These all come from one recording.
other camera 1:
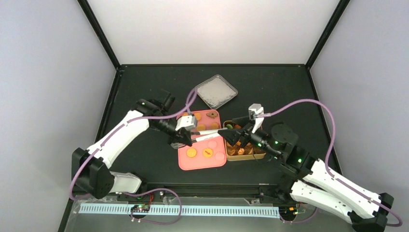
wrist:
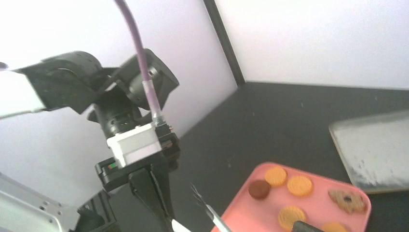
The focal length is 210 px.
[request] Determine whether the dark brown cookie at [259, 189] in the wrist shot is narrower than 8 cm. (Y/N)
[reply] Y.
